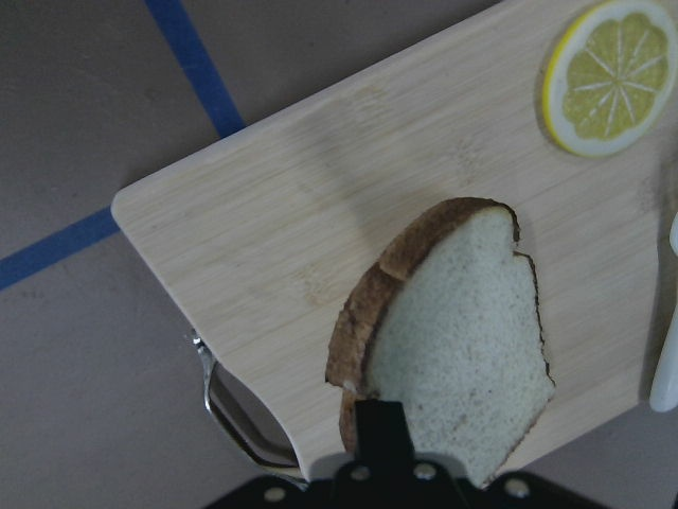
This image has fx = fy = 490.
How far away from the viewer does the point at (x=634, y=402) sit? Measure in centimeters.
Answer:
28.6cm.
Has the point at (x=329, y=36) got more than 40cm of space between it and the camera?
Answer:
Nope.
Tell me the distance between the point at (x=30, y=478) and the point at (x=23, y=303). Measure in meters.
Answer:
0.091m.
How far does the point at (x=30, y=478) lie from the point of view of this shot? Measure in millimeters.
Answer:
219mm.
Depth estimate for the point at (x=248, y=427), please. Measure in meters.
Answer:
0.236m.
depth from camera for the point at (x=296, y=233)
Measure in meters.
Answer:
0.185m.
